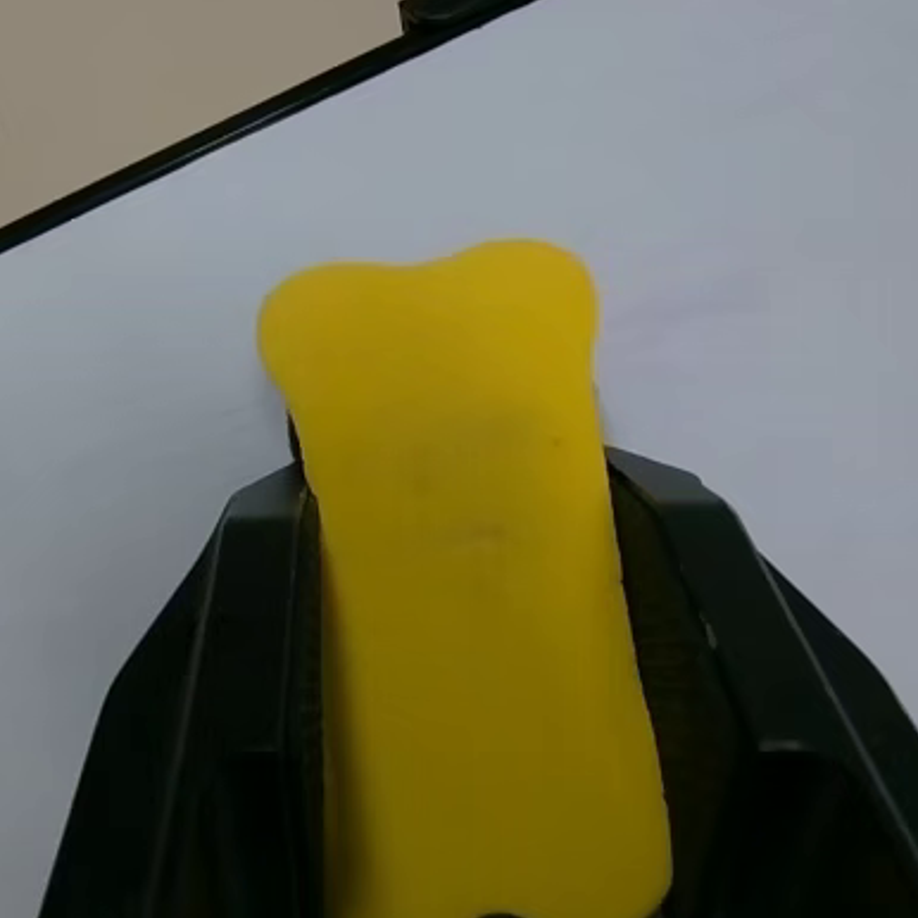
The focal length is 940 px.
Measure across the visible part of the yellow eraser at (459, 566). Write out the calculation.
Real span: about 6.1 cm
Opposite edges: (422, 266), (502, 913)
Apparent span = sqrt((502 - 422)^2 + (913 - 266)^2) = 652 px
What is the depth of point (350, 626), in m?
0.084
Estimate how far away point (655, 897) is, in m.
0.072
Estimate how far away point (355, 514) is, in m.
0.088
